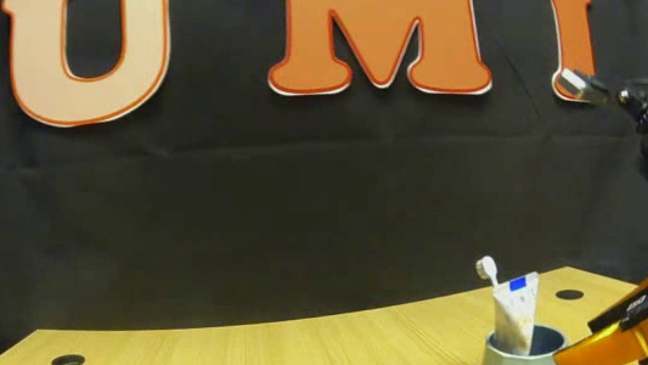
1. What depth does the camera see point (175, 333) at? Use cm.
55.4 centimetres
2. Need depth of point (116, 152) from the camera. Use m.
0.515 metres
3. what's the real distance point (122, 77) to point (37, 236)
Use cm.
31.9 centimetres
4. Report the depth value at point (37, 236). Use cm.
49.2 centimetres
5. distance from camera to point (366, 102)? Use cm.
59.6 centimetres
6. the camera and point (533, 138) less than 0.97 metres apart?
Yep
